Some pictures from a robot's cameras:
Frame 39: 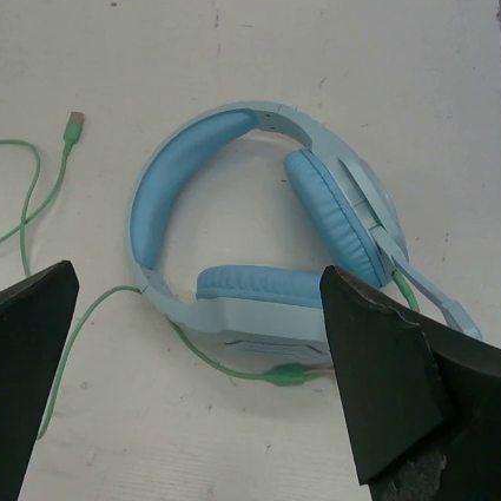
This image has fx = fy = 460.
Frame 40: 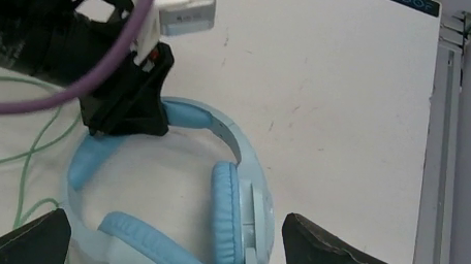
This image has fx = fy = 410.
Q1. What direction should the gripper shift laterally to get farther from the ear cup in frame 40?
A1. right

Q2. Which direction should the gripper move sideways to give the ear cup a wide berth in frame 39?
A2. left

